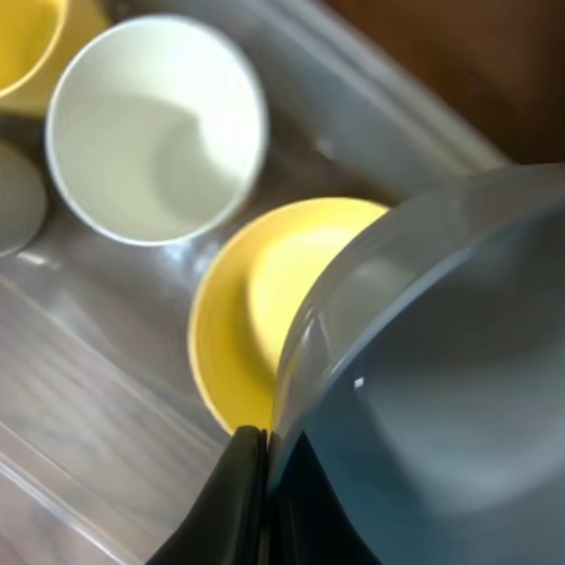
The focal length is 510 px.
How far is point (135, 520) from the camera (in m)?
0.278
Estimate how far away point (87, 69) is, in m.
0.175
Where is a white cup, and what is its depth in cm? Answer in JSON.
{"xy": [159, 123], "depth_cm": 25.2}
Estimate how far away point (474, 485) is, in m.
0.132
